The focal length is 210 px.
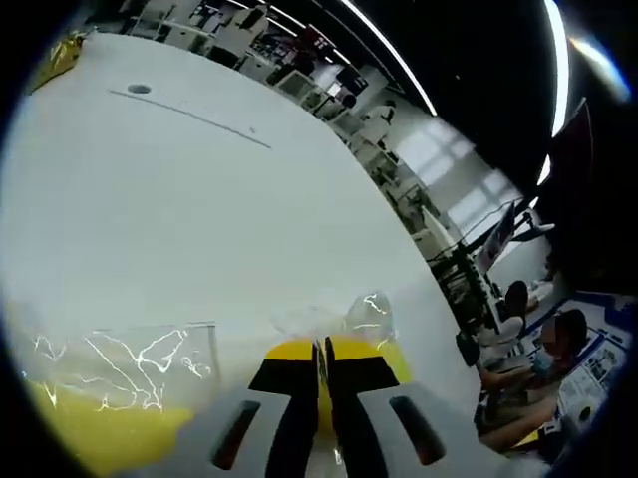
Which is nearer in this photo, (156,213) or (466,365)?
(156,213)

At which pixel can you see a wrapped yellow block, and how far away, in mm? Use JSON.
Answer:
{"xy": [373, 354], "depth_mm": 84}

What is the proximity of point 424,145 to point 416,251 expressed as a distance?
5.02m

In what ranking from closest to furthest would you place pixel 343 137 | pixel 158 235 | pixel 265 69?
pixel 158 235
pixel 265 69
pixel 343 137

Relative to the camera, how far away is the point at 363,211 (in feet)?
1.36

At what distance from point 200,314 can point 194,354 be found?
0.083 ft

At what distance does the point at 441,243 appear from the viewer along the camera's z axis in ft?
5.33

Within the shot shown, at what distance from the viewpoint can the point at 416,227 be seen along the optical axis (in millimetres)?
4264

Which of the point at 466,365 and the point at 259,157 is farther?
the point at 466,365

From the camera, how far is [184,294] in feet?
0.34

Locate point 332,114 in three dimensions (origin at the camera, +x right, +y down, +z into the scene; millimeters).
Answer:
(137, -1840, 2714)

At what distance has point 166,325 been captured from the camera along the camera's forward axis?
84mm

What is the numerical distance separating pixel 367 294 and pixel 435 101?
564.9 cm

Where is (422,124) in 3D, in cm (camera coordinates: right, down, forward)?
(255.9, -295.4, 444.5)

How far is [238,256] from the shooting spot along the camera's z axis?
150mm

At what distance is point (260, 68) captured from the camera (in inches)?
75.06

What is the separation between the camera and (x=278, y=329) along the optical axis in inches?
5.33

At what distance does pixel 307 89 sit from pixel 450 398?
109.25 inches
